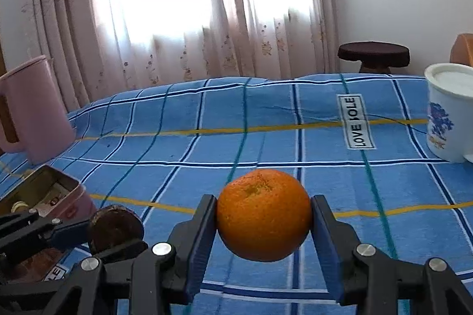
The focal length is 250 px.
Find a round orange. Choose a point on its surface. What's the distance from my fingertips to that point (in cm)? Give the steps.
Where the fingertips would meet: at (263, 205), depth ~ 12.9 cm
Round orange: at (264, 215), depth ~ 9.9 cm
Ahead = object depth - fingertip depth = 9.9 - 12.9 = -3.0 cm
Right of the fingertips ~ 0.0 cm
Down from the fingertips ~ -0.4 cm
Straight-line distance = sqrt(ahead**2 + right**2 + down**2) = sqrt((-3.0)**2 + 0.0**2 + (-0.4)**2) = 3.0 cm
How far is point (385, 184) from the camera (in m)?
0.228
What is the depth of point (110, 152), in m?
0.380
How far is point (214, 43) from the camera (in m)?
1.391
